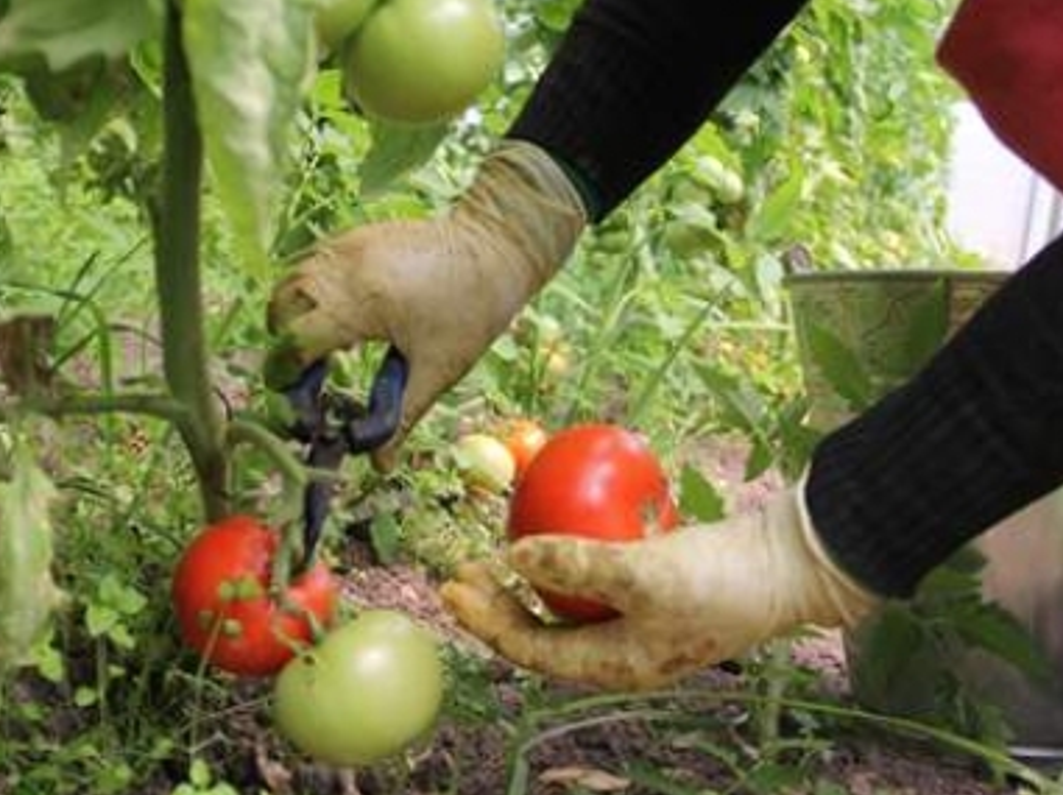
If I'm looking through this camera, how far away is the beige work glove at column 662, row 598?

Approximately 1.36 m

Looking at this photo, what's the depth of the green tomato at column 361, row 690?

Approximately 1.30 m

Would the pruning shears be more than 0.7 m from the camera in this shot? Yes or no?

Yes

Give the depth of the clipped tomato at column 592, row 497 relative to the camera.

Approximately 1.43 m

